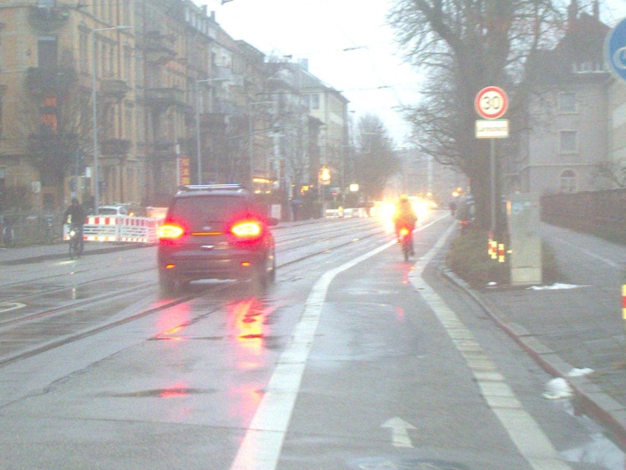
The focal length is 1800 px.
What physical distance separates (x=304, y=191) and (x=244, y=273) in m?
4.24

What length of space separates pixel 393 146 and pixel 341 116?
112 centimetres

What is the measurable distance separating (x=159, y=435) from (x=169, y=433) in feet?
0.74

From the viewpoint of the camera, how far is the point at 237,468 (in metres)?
10.4

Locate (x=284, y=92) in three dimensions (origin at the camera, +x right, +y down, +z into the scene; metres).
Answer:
(-0.55, -2.65, 33.85)

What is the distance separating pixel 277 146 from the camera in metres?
33.8

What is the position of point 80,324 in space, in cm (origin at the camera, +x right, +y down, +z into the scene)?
(-888, 341, 6871)

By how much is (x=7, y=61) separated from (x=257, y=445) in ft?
228

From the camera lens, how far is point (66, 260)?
6889 centimetres

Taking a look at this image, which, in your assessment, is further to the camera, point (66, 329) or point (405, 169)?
point (66, 329)

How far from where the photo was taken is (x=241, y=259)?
1167 inches

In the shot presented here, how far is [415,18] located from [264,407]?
817 inches

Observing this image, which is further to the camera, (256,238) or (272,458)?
(256,238)

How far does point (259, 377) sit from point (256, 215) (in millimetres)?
14044

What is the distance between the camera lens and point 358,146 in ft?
111

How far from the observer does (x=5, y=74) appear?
78984mm

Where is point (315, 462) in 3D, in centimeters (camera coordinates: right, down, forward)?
(2, 136, 1086)

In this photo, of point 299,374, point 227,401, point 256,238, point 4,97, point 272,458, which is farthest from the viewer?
point 4,97

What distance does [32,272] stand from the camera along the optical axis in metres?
68.6

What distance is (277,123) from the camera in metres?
33.8

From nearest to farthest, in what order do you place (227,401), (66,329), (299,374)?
(227,401) < (299,374) < (66,329)

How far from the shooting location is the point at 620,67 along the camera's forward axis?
46.9ft

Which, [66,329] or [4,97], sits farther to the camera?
[4,97]
